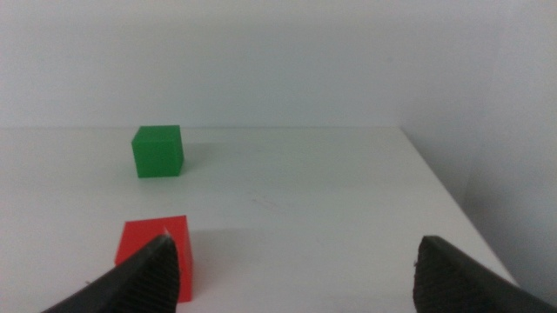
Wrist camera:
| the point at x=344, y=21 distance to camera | 58.8 cm |
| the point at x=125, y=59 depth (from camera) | 60.2 cm |
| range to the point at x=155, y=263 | 9.7 cm |
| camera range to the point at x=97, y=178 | 50.3 cm |
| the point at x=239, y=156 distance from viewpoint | 56.6 cm |
